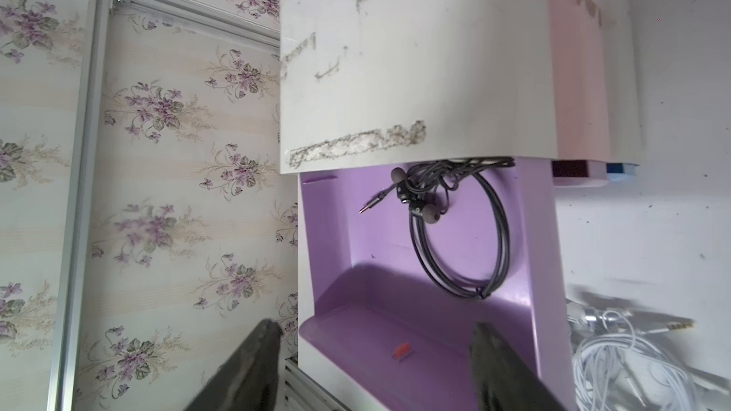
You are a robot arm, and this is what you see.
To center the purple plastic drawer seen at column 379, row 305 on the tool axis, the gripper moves 0.8 centimeters to the right and 13.2 centimeters down.
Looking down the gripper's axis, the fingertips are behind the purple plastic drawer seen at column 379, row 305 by 12.2 centimeters.
